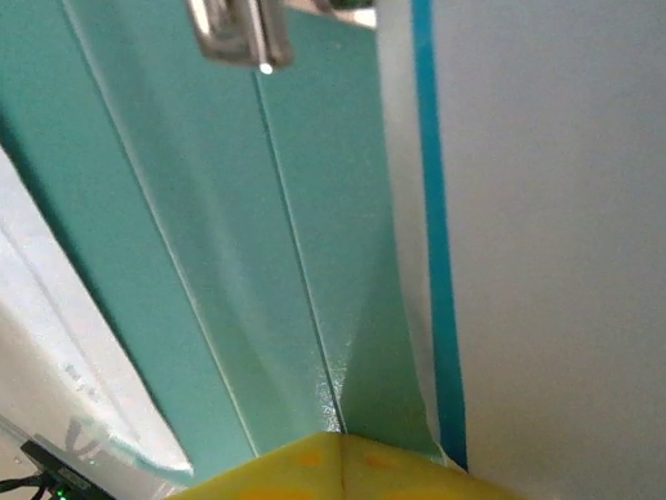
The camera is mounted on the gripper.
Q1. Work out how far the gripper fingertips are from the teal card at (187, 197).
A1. 5.4 centimeters

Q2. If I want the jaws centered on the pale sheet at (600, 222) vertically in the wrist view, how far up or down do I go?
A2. Up by 5.6 centimeters

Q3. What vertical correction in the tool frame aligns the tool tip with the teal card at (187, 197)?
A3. Up by 4.8 centimeters

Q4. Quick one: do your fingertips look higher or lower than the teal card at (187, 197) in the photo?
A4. Lower

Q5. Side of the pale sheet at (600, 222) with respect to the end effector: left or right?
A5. Right

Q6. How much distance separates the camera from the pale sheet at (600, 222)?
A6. 4.6 centimeters

